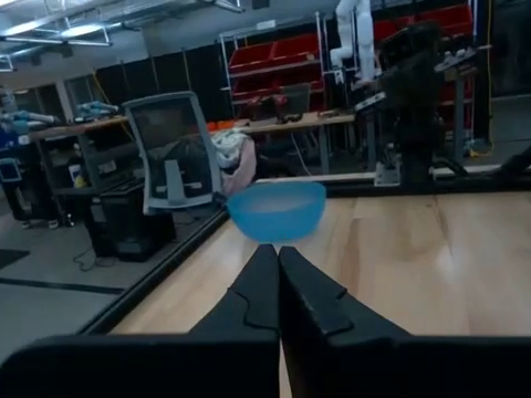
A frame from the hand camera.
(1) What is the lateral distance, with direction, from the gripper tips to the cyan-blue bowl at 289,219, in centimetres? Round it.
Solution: right: 4
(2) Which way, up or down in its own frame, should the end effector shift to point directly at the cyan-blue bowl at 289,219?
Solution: down
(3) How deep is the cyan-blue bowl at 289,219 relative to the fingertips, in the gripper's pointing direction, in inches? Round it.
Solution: 16
